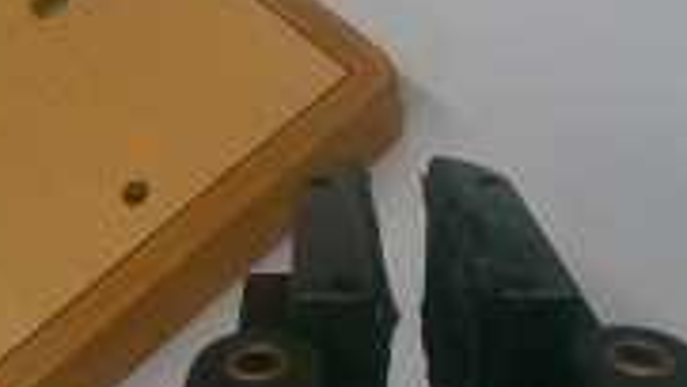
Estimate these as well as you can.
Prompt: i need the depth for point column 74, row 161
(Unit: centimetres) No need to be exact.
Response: Around 18 centimetres.

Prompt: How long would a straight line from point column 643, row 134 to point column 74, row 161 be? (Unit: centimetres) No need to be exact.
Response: I get 12 centimetres.

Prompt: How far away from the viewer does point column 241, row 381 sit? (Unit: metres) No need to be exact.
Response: 0.07 metres from the camera.

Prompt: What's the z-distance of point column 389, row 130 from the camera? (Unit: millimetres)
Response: Estimated at 187 millimetres.

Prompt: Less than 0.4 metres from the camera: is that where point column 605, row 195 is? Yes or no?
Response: yes

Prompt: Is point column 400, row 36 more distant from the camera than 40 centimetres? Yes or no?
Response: no

